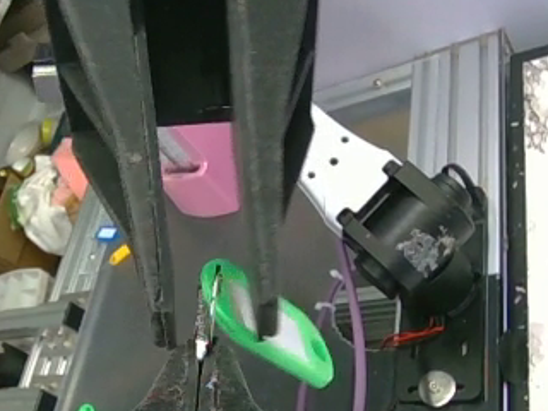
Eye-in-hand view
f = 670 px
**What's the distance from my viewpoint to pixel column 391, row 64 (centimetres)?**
78 centimetres

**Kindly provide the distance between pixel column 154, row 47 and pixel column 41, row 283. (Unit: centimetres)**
195 centimetres

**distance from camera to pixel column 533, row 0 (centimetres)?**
68 centimetres

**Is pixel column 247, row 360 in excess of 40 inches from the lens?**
No

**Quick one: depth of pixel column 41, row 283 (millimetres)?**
1991 millimetres

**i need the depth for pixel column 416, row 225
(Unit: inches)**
18 inches

